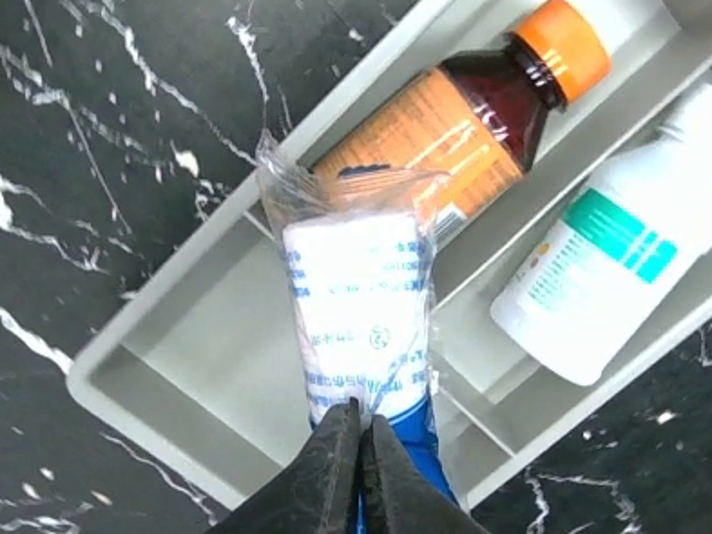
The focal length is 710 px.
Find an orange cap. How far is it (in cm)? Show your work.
Location: (558, 35)
Edges: (537, 11), (595, 82)
Size in the image = sqrt((595 - 537)^2 + (82 - 11)^2) = 92 px
Physical size: about 2.6 cm
Distance from the camera = focal length * physical size / size in the image = 710 * 2.6 / 92 = 20.1 cm
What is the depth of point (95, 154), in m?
0.237
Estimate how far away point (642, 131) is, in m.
0.245
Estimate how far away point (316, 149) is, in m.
0.232
